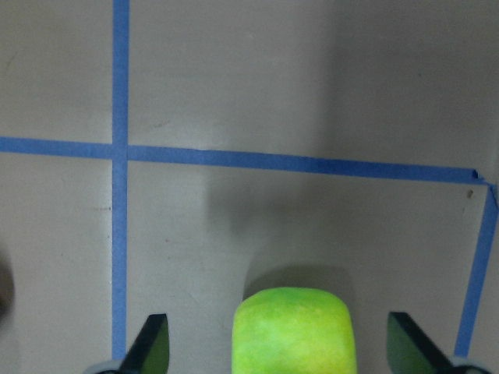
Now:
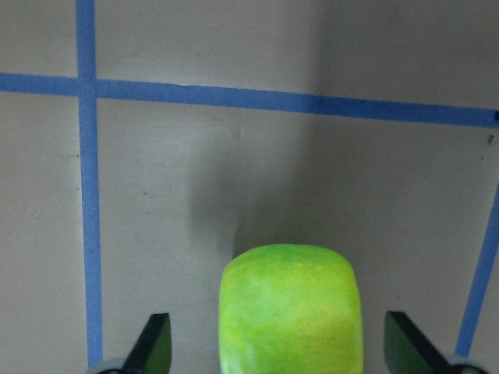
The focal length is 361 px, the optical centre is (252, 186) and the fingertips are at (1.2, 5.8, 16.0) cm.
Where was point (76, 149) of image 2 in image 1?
[109, 203]
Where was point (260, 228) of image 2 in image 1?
[267, 271]
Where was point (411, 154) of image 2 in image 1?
[400, 207]
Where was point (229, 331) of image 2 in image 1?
[241, 367]
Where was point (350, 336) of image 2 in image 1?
[345, 372]
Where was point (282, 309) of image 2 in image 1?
[287, 348]
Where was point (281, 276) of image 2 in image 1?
[286, 318]
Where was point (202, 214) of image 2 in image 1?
[216, 259]
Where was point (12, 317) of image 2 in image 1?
[46, 349]
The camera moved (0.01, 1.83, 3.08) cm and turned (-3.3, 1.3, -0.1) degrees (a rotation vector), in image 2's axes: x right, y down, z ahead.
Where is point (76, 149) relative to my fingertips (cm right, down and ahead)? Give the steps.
Match in image 1: (109, 203)
Lens distortion: small
With the camera's turn undone = (109, 203) rotated by (3.3, -1.3, 0.1) degrees = (100, 182)
Disparity in y = 182 - 149 = 33 px
Pixels from centre = 182 - 186 = -4 px
Depth = (focal length * move down - pixels from centre * move ahead) / disparity = (361 * 1.83 - (-4) * 3.08) / 33 = (660.63 - (-12.32)) / 33 = 672.95 / 33 = 20.4 cm
Right of the camera = (x - centre x) * depth / focal length = (76 - 252) * 20.4 / 361 = -9.9 cm
Down from the camera = (y - centre y) * depth / focal length = (149 - 186) * 20.4 / 361 = -2.1 cm
Offset = (right, down, depth) - fingertips = (-9.9, -2.1, 20.4) - (1.2, 5.8, 16.0) = (-11.1, -7.9, 4.4) cm
Between the fingers? no
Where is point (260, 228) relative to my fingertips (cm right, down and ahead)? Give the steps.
Match in image 1: (267, 271)
Lens distortion: small
With the camera's turn undone = (267, 271) rotated by (3.3, -1.3, 0.1) degrees = (259, 249)
Disparity in y = 249 - 228 = 21 px
Pixels from centre = 249 - 186 = 63 px
Depth = (focal length * move down - pixels from centre * move ahead) / disparity = (361 * 1.83 - 63 * 3.08) / 21 = (660.63 - 194.04) / 21 = 466.59 / 21 = 22.2 cm
Right of the camera = (x - centre x) * depth / focal length = (260 - 252) * 22.2 / 361 = 0.5 cm
Down from the camera = (y - centre y) * depth / focal length = (228 - 186) * 22.2 / 361 = 2.6 cm
Offset = (right, down, depth) - fingertips = (0.5, 2.6, 22.2) - (1.2, 5.8, 16.0) = (-0.7, -3.2, 6.2) cm
Between the fingers? no
